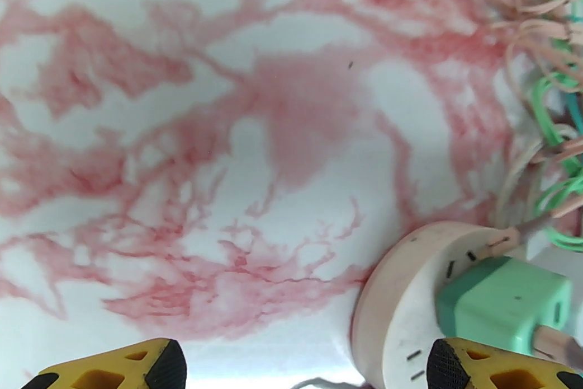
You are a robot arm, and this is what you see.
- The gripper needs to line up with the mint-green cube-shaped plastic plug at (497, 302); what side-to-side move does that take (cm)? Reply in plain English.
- To be in line with the mint-green cube-shaped plastic plug at (497, 302), the fingertips should slide 7.7 centimetres to the right.
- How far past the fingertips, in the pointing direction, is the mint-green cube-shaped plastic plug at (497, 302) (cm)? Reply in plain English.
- Projected onto the approach axis, the distance from the fingertips to the mint-green cube-shaped plastic plug at (497, 302) comes to 2.0 centimetres.
